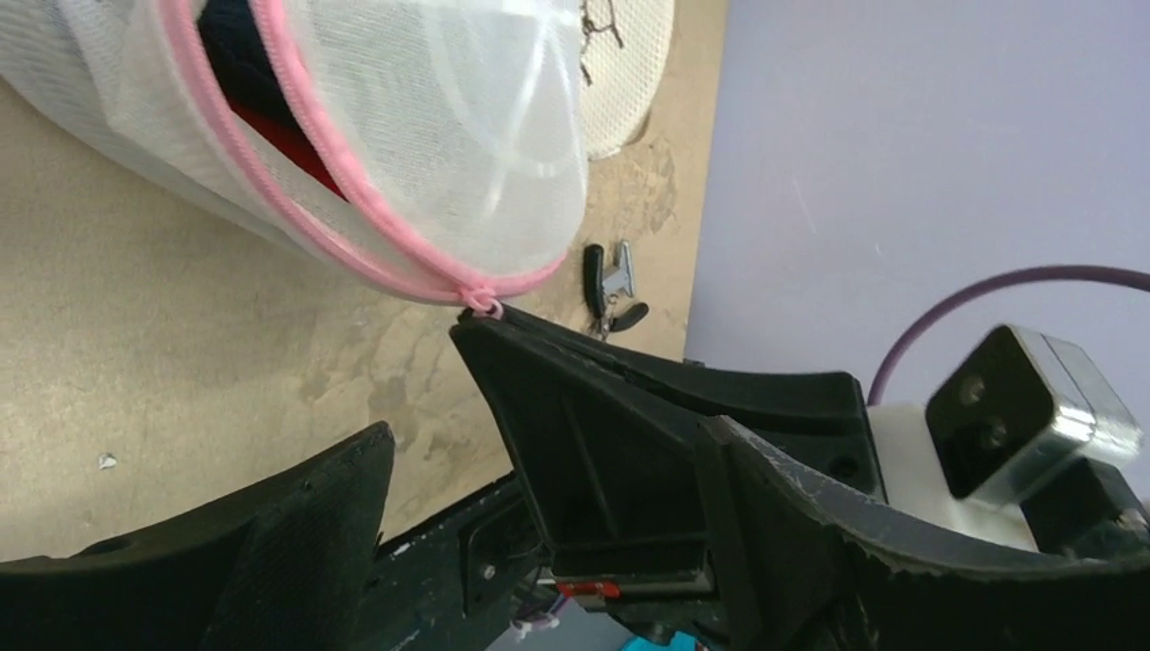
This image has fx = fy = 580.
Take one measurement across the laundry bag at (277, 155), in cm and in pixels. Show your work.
Real span ≈ 15.3 cm
Endpoints: (107, 155), (586, 155)
Span in pixels = 586 - 107 = 479 px
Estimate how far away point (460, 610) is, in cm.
38.8
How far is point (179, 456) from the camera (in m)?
0.224
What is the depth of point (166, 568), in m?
0.068
